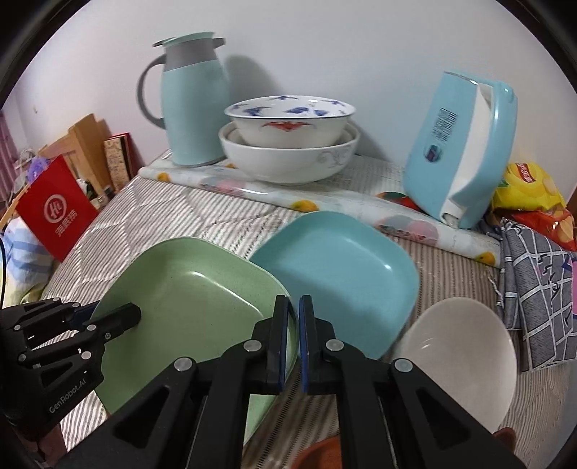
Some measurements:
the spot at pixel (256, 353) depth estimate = 73 mm
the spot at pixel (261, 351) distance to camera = 74 mm
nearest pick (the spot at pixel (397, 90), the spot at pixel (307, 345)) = the spot at pixel (307, 345)
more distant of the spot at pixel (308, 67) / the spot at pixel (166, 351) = the spot at pixel (308, 67)
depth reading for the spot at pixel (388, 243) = 208 mm
